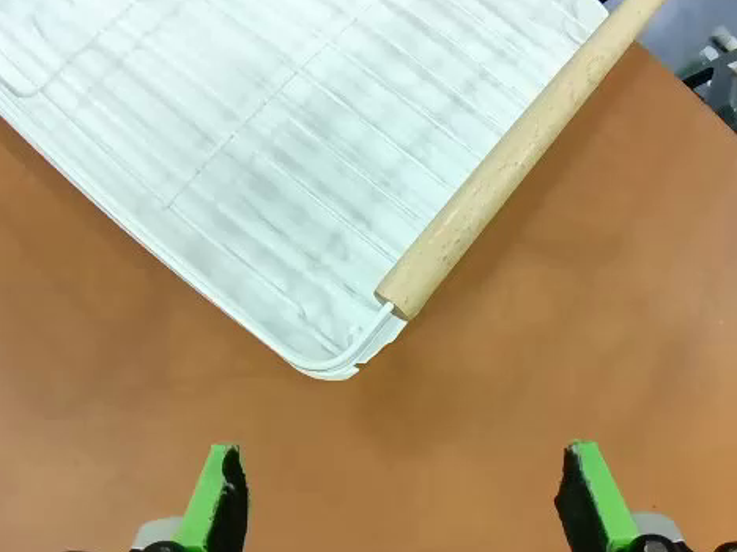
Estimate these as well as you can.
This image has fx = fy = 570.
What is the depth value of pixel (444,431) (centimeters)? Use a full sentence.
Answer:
The depth of pixel (444,431) is 29.7 centimeters.
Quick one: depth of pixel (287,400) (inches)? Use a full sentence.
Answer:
Looking through the camera, pixel (287,400) is about 11.6 inches away.
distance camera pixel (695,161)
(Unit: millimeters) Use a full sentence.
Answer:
Relative to the camera, pixel (695,161) sits at a depth of 331 millimeters.
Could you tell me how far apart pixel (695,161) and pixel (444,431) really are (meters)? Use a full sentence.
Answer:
The distance of pixel (695,161) from pixel (444,431) is about 0.242 meters.
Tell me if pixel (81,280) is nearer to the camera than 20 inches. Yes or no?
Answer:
yes
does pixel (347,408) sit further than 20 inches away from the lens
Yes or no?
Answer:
no
